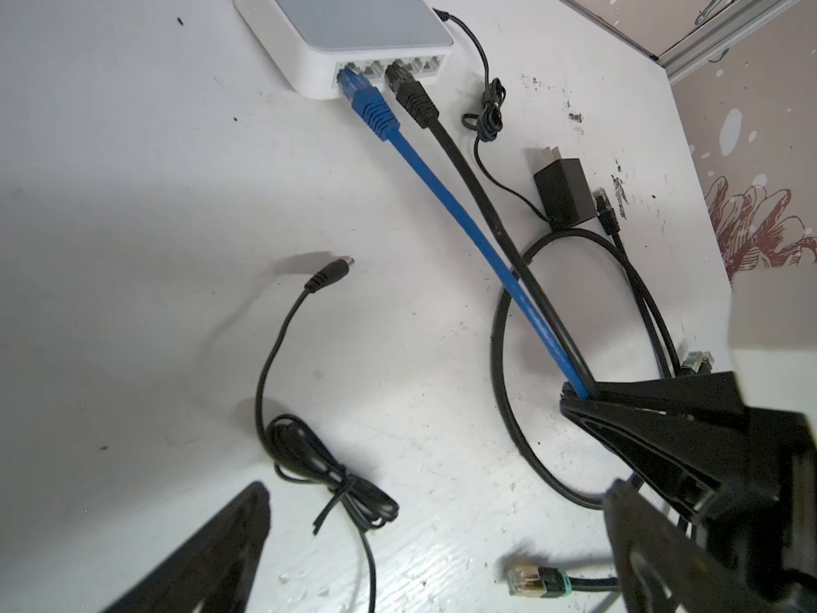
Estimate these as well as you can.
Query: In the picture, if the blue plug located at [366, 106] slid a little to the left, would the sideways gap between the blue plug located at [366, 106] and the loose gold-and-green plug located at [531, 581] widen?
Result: yes
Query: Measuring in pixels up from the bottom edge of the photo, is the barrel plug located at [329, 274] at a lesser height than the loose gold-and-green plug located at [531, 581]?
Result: no
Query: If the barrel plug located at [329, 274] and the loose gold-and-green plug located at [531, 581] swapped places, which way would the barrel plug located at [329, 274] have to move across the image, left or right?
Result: right
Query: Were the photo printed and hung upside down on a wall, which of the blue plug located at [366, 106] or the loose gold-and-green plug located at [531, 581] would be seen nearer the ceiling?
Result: the loose gold-and-green plug
